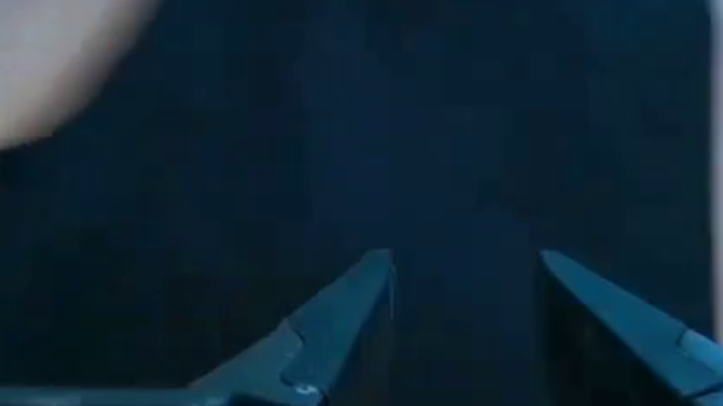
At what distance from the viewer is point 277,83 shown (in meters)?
0.313

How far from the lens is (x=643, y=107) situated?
32.1 cm

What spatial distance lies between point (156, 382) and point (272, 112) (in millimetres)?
143

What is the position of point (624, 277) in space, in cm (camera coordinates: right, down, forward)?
(13.4, 3.8, 28.3)

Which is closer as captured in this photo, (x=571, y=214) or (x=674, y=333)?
(x=674, y=333)

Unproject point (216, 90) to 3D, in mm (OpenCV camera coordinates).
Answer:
(-78, -61, 309)

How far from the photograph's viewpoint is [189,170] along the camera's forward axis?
11.50 inches

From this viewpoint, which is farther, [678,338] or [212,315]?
[212,315]

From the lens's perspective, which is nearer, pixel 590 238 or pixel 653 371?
pixel 653 371

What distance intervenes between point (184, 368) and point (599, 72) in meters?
0.276

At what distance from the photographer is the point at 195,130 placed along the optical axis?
0.985 ft

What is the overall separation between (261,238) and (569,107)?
0.187 metres

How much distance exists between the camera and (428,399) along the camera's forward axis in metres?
0.258

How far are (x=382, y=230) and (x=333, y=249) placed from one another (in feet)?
0.086

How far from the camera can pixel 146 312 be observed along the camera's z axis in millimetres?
266

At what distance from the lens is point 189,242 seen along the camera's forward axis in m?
0.279

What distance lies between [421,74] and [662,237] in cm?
15.8

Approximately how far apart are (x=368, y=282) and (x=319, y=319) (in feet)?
0.047

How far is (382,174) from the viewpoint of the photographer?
29.6cm

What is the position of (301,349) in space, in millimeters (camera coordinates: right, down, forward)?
(-7, 17, 68)

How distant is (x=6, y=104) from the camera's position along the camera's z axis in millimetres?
301
